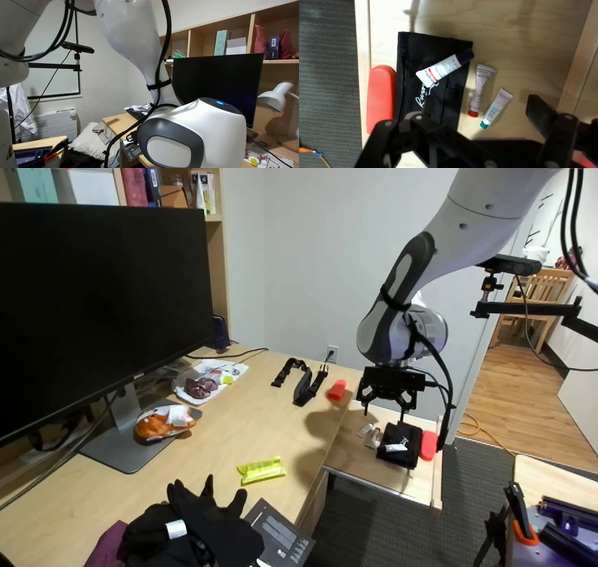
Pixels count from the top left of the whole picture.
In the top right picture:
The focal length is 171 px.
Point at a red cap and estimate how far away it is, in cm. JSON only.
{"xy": [473, 114], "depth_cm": 26.0}
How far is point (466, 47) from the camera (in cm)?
23.8
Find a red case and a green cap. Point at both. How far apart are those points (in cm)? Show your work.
Red case: pixel (380, 97), depth ≈ 25.6 cm
Green cap: pixel (484, 124), depth ≈ 26.8 cm
Offset across the image ≈ 16.3 cm
Depth offset = 26.8 - 25.6 = 1.2 cm
Total distance = √(offset across the image² + depth offset²) = √(16.3² + 1.2²) = 16.3 cm
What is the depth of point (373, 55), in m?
0.255
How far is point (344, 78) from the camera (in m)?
1.021
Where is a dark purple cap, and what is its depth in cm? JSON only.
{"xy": [465, 56], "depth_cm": 22.4}
